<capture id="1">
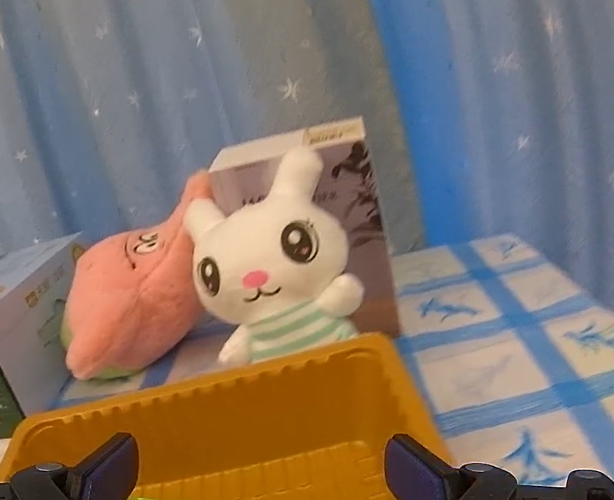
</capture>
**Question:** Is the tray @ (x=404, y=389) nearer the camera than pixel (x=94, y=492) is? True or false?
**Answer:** False.

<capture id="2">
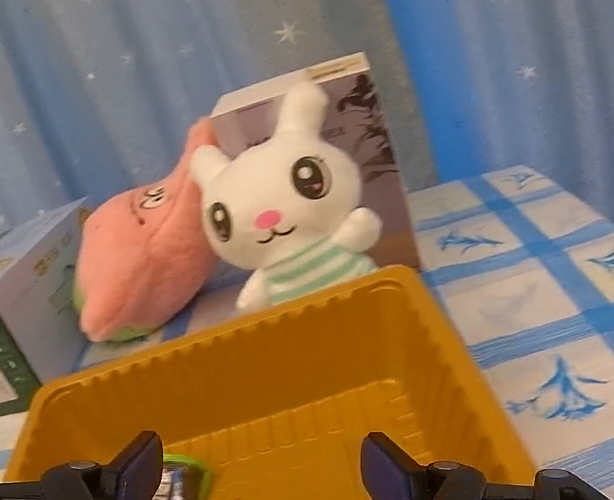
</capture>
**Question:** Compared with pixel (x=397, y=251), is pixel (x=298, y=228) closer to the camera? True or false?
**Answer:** True.

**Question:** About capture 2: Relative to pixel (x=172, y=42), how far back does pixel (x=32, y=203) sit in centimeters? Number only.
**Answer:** 10.1

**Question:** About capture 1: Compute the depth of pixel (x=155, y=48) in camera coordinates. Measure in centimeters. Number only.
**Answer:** 64.3

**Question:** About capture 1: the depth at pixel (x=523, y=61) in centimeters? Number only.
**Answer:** 54.3

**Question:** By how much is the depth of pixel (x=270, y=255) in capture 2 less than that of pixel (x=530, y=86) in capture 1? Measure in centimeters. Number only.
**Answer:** 20.1

